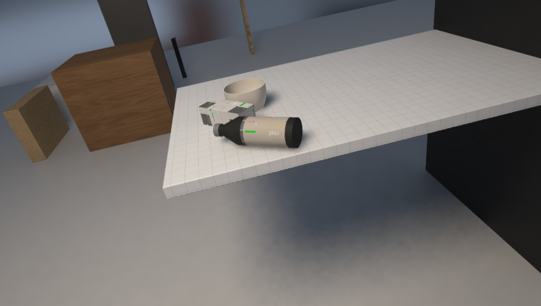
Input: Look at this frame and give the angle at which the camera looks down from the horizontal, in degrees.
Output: approximately 30 degrees
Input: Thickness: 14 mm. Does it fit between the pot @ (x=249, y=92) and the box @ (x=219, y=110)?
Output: nope
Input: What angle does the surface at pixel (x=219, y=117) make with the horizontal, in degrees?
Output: approximately 90 degrees
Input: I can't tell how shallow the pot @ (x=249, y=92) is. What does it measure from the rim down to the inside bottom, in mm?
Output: approximately 57 mm
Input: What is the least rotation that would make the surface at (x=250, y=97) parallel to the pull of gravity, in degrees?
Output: approximately 4 degrees
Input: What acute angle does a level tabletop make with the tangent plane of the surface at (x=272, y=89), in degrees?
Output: approximately 0 degrees
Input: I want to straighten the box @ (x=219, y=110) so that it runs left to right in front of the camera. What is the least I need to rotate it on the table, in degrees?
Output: approximately 38 degrees
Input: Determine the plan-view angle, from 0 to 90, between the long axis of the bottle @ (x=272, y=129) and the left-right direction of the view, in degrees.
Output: approximately 22 degrees
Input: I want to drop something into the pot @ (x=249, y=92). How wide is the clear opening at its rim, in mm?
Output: approximately 109 mm
